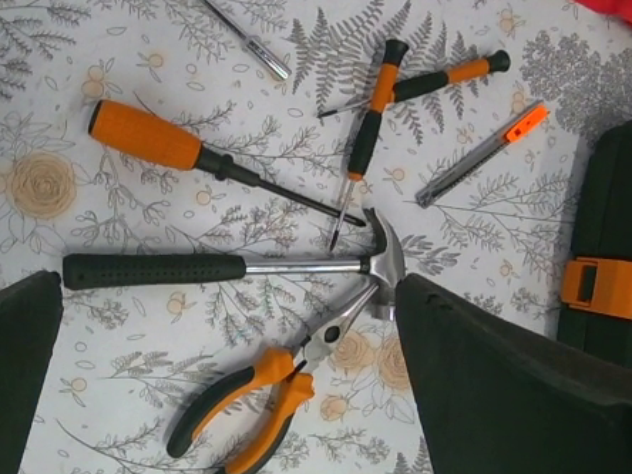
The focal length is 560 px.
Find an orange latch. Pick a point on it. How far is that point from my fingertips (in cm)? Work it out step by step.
Where the fingertips would meet: at (226, 284), depth ~ 14.9 cm
Orange latch: at (598, 285), depth ~ 36.2 cm
Ahead = object depth - fingertip depth = 36.2 - 14.9 = 21.3 cm
Right of the fingertips ~ 24.1 cm
Down from the fingertips ~ 2.8 cm
Total distance = sqrt(ahead**2 + right**2 + down**2) = sqrt(21.3**2 + 24.1**2 + 2.8**2) = 32.3 cm
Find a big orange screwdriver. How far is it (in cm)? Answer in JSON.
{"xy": [137, 133], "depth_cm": 31.3}
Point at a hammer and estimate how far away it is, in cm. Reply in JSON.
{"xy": [86, 271], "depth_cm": 31.4}
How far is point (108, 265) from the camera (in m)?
0.318
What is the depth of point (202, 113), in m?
0.346
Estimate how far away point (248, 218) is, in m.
0.352
